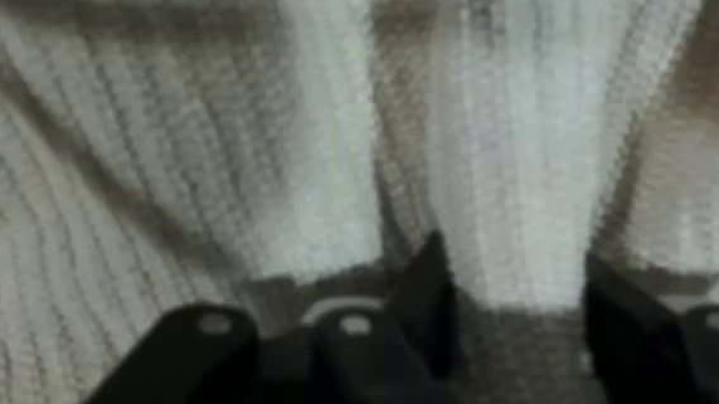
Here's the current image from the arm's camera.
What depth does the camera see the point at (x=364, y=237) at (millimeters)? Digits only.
161

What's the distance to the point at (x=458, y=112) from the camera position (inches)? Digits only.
5.9

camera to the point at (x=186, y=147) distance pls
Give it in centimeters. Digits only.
15.5

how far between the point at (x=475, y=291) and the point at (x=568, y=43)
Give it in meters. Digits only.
0.044

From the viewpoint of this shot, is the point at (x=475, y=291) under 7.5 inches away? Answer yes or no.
yes

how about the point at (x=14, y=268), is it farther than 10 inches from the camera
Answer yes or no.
no

